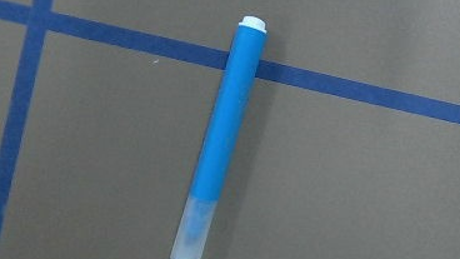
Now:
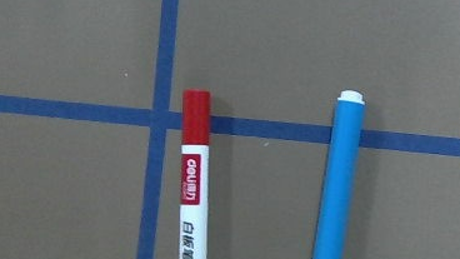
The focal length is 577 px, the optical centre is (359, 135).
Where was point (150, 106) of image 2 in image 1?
[30, 3]
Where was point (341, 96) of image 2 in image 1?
[243, 22]
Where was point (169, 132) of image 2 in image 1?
[48, 33]
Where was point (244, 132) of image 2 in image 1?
[132, 45]
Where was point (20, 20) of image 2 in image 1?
out of view
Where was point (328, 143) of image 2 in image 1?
[222, 69]
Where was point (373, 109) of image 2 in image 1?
[274, 40]
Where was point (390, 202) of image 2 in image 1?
[280, 138]
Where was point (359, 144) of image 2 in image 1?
[255, 74]
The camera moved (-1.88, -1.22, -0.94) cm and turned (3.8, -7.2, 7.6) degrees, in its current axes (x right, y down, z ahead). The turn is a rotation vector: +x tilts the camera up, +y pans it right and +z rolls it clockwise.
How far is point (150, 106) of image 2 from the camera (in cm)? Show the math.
In image 1: (30, 3)
Lens distortion: small
With the camera's turn undone = (30, 3) rotated by (-3.8, 7.2, -7.6) degrees = (112, 86)
Parallax in x = 112 − 150 = -38 px
Pixels from centre = 112 − 359 = -247 px
Depth = (focal length × move right − pixels from centre × move ahead) / parallax = (577 × (-1.88) − (-247) × (-0.94)) / (-38) = (-1084.76 − 232.18) / (-38) = -1316.94 / (-38) = 34.7 cm
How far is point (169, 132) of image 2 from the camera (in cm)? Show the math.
In image 1: (48, 33)
Lens distortion: small
With the camera's turn undone = (48, 33) rotated by (-3.8, 7.2, -7.6) degrees = (130, 111)
Parallax in x = 130 − 169 = -39 px
Pixels from centre = 130 − 359 = -229 px
Depth = (focal length × move right − pixels from centre × move ahead) / parallax = (577 × (-1.88) − (-229) × (-0.94)) / (-39) = (-1084.76 − 215.26) / (-39) = -1300.02 / (-39) = 33.3 cm
